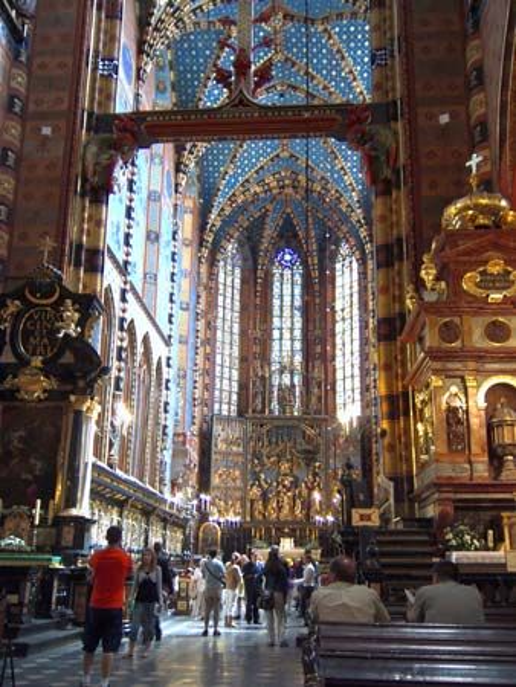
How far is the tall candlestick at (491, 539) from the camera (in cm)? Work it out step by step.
Endpoints: (490, 529), (491, 550)
Physical size ≈ 29.5 cm
Apparent size = √((491 - 490)² + (550 - 529)²) = 21 px
Focal length ≈ 800 px
Distance = focal length × physical size / apparent size = 800 × 29.5 / 21 = 1123.8 cm
